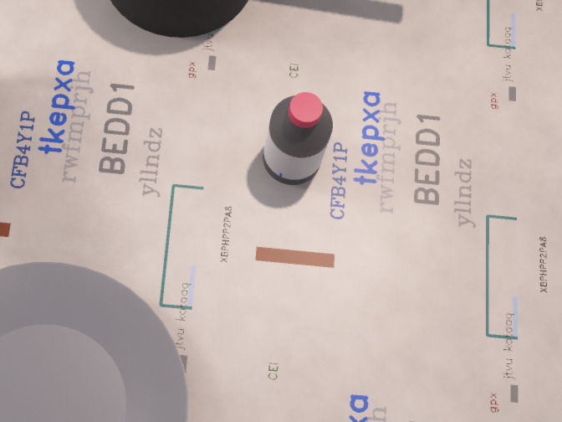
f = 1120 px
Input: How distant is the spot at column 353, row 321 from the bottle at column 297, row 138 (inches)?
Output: ~7.4 in
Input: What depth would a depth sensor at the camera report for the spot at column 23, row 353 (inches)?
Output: ~40.7 in
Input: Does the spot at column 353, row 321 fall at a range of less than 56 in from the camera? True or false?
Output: True
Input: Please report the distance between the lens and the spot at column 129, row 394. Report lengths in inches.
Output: ~40.6 in
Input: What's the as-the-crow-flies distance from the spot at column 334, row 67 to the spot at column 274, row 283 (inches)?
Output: ~9.6 in
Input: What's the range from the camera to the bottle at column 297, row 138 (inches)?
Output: ~40.7 in
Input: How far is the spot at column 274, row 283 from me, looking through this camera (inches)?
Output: ~42.7 in
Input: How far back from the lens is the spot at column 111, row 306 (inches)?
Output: ~41.2 in
